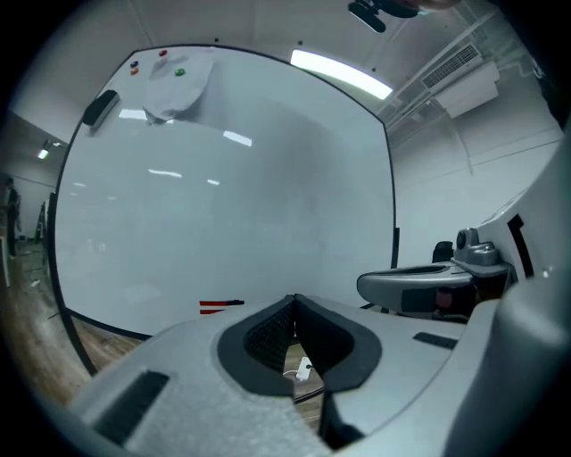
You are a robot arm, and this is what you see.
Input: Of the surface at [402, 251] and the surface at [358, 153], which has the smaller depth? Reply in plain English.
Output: The surface at [358, 153] sits closer.
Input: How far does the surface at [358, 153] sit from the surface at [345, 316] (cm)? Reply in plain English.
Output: Looks like 53.2 centimeters.
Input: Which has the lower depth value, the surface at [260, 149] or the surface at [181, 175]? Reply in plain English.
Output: The nearer one is the surface at [181, 175].
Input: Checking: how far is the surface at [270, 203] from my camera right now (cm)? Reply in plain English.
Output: About 30.0 centimeters from the camera.
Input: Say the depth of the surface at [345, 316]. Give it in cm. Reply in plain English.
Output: 6.7 centimeters or so.
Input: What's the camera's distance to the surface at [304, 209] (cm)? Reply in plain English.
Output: Close to 33.5 centimeters.
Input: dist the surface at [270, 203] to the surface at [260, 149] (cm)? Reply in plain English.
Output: It's about 13.3 centimeters.
